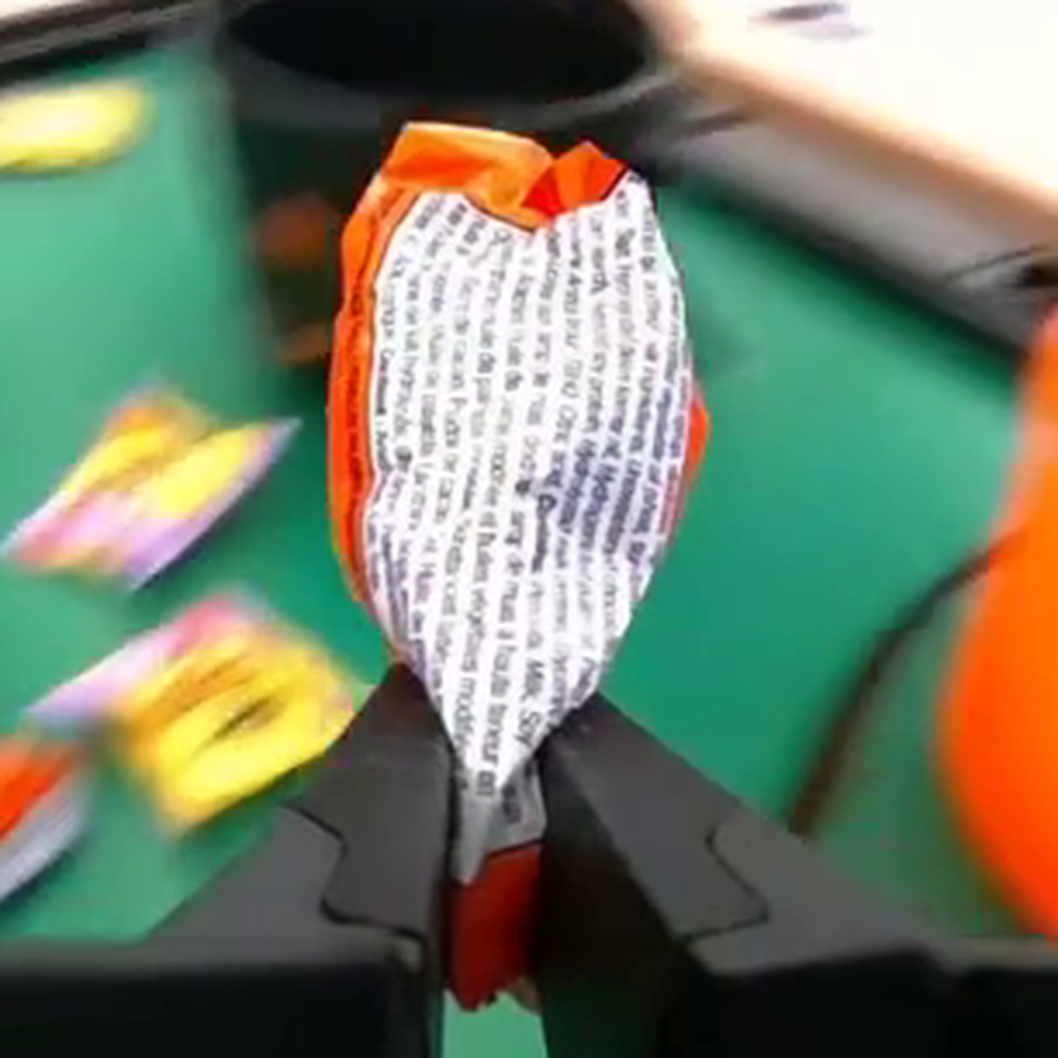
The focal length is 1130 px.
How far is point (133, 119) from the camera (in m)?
0.66
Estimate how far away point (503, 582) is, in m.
0.10
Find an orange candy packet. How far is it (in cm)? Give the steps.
Position in the image: (509, 430)
Edge pixels: (518, 136), (518, 973)
Span in pixels = 973 - 136 = 837 px
Real span ~ 7.5 cm
Distance = focal length * real span / span in pixels = 1130 * 7.5 / 837 = 10.1 cm
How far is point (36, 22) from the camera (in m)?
0.72
